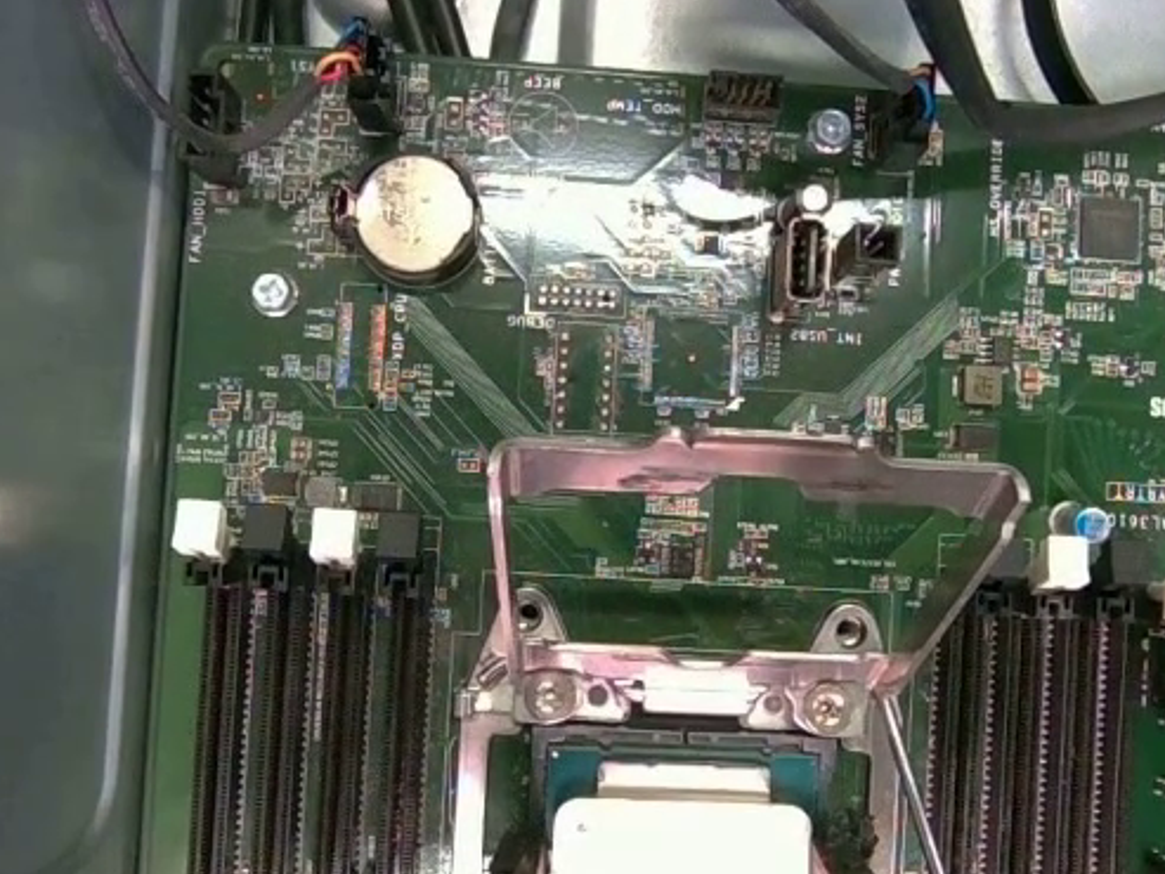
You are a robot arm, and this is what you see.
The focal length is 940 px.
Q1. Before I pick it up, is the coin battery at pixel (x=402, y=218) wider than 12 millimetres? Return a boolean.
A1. true

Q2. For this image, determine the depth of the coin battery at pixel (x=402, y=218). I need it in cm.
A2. around 15.7 centimetres

